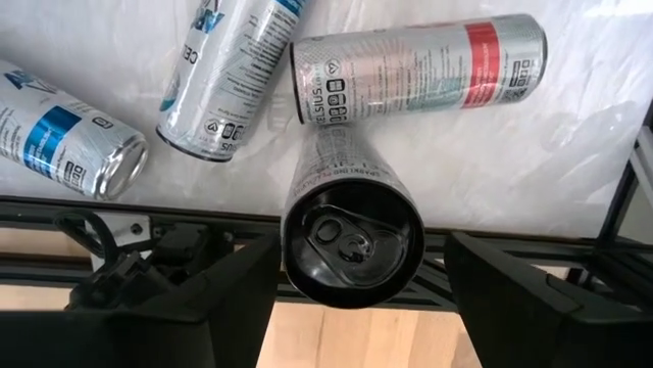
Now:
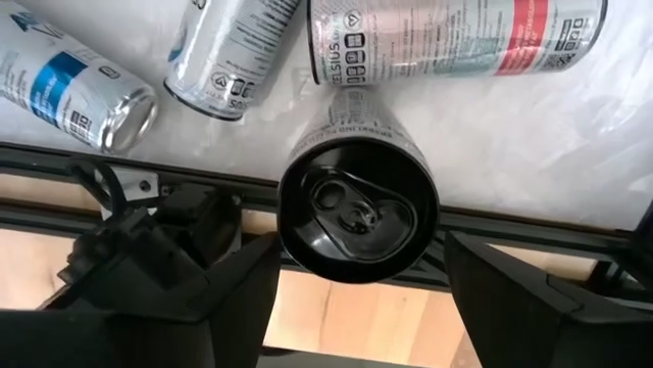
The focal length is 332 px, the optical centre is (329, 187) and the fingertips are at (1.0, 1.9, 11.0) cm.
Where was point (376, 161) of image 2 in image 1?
[367, 198]
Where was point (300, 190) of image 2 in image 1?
[302, 228]
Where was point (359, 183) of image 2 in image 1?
[354, 218]
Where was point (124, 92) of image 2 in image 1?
[118, 141]
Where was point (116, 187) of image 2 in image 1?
[107, 235]
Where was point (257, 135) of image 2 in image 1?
[246, 173]
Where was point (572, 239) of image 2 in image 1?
[544, 250]
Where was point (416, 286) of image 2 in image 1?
[407, 307]
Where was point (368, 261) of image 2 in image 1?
[365, 286]
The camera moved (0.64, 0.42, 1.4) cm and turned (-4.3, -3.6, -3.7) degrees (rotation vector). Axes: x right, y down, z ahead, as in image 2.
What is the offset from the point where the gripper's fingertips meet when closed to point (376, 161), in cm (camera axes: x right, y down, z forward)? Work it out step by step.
In image 1: (367, 198)
Lens distortion: small
Corrected for the turn = (367, 198) rotated by (4.3, 3.6, 3.7) degrees = (388, 176)
Disparity in y = 176 - 161 = 15 px
Pixels from centre = 176 - 187 = -11 px
Depth = (focal length · move down - pixels from centre · move ahead) / disparity = (332 · 0.42 - (-11) · 1.4) / 15 = (139.44 - (-15.4)) / 15 = 154.84 / 15 = 10.3 cm
Right of the camera = (x - centre x) · depth / focal length = (376 - 329) · 10.3 / 332 = 1.5 cm
Down from the camera = (y - centre y) · depth / focal length = (161 - 187) · 10.3 / 332 = -0.8 cm
Offset = (right, down, depth) - fingertips = (1.5, -0.8, 10.3) - (1.0, 1.9, 11.0) = (0.5, -2.7, -0.7) cm
Is that point where the fingertips would close? no
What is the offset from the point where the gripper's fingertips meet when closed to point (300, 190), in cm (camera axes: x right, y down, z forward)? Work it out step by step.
In image 1: (302, 228)
Lens distortion: small
Corrected for the turn = (302, 228) rotated by (4.3, 3.6, 3.7) degrees = (321, 202)
Disparity in x = 321 - 300 = 21 px
Pixels from centre = 321 - 329 = -8 px
Depth = (focal length · move right - pixels from centre · move ahead) / disparity = (332 · 0.64 - (-8) · 1.4) / 21 = (212.48 - (-11.2)) / 21 = 223.68 / 21 = 10.7 cm
Right of the camera = (x - centre x) · depth / focal length = (300 - 329) · 10.7 / 332 = -0.9 cm
Down from the camera = (y - centre y) · depth / focal length = (190 - 187) · 10.7 / 332 = 0.1 cm
Offset = (right, down, depth) - fingertips = (-0.9, 0.1, 10.7) - (1.0, 1.9, 11.0) = (-1.9, -1.8, -0.3) cm
Is that point where the fingertips would close? no
